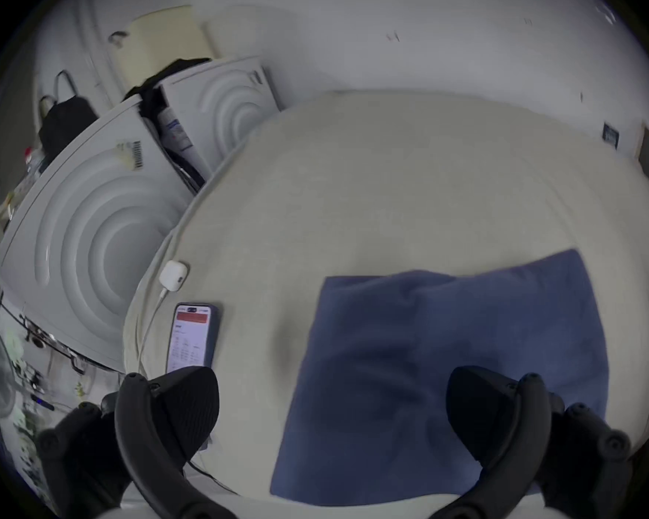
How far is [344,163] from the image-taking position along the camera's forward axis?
28.4cm

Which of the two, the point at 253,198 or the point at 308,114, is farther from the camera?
the point at 308,114

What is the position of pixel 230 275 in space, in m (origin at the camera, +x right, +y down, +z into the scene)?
(-0.111, 0.018, 0.231)

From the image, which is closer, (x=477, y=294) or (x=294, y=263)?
(x=477, y=294)

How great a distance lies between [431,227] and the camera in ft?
0.60

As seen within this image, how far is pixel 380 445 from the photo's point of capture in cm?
9.9

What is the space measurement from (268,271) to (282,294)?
3.5 cm

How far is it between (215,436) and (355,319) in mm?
177

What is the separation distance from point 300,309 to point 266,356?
0.169ft

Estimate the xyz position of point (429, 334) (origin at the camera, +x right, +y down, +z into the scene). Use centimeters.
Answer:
(7.4, 5.3, 13.0)

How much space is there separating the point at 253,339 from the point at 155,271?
0.864ft

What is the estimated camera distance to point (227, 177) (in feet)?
1.29

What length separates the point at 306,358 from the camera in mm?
153

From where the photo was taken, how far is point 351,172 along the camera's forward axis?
0.875 feet

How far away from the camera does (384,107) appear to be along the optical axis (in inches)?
15.68

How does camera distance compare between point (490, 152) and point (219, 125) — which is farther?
point (219, 125)

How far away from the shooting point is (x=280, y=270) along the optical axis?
0.690ft

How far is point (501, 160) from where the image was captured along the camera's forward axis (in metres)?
0.21

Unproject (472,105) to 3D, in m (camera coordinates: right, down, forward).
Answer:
(0.354, -0.383, 0.334)

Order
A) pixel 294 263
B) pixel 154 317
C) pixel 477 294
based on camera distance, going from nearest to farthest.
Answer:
pixel 477 294
pixel 294 263
pixel 154 317

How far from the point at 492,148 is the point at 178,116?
2.485 ft

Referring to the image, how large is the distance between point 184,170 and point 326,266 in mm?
648

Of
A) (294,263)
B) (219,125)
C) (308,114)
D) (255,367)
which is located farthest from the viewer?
(219,125)
